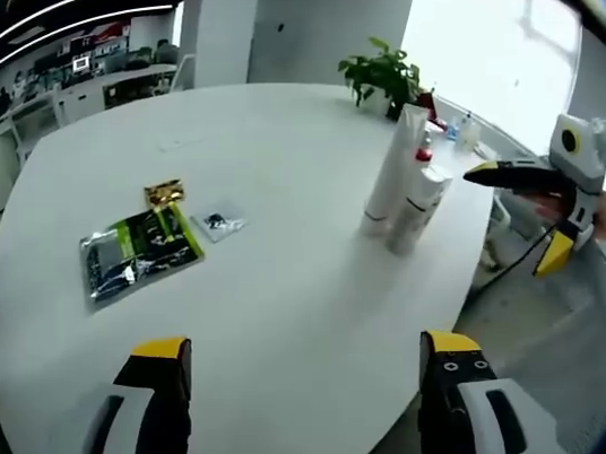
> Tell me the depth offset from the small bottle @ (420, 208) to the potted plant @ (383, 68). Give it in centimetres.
About 50.6 centimeters
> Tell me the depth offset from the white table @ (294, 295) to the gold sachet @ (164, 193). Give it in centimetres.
About 8.0 centimeters
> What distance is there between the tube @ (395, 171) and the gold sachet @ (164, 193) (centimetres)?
About 33.0 centimeters
